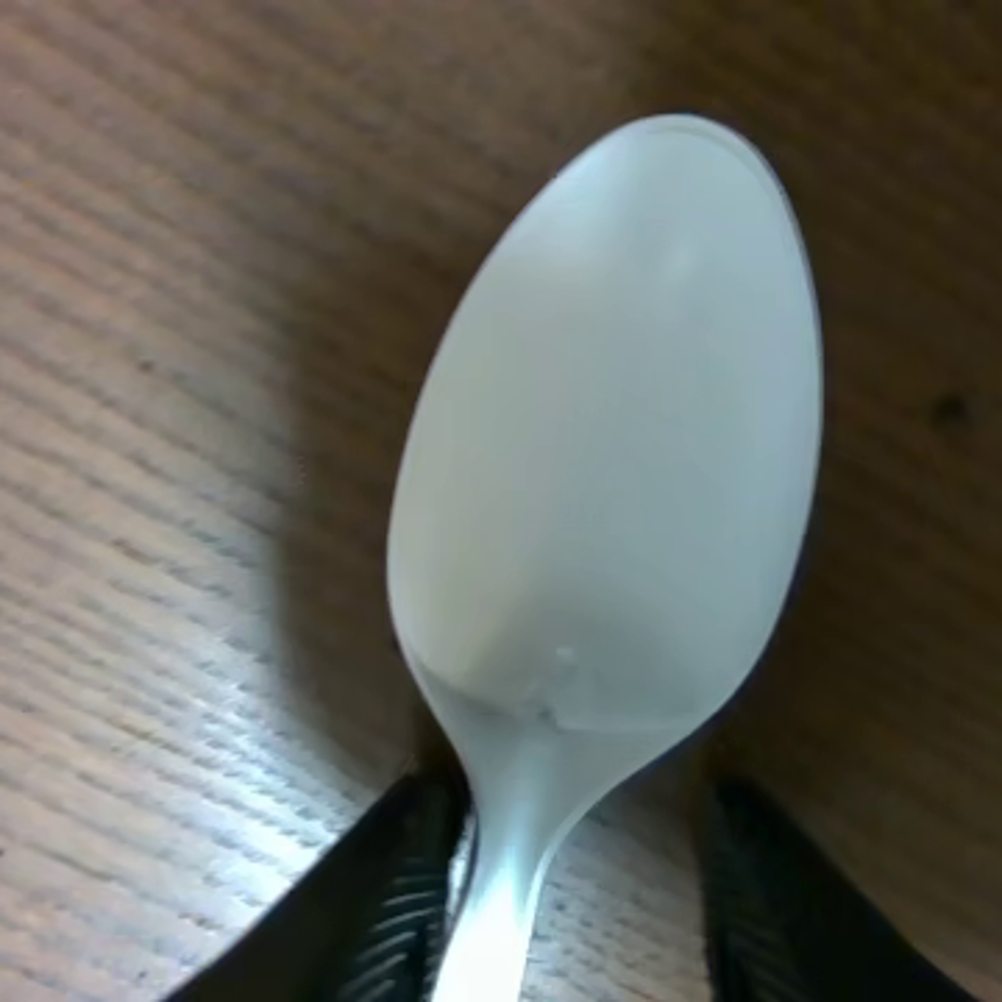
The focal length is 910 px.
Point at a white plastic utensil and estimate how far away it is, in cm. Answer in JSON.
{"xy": [616, 435], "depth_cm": 8.1}
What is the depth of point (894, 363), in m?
0.082
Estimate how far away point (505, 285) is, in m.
0.078
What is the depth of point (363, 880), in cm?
6.8
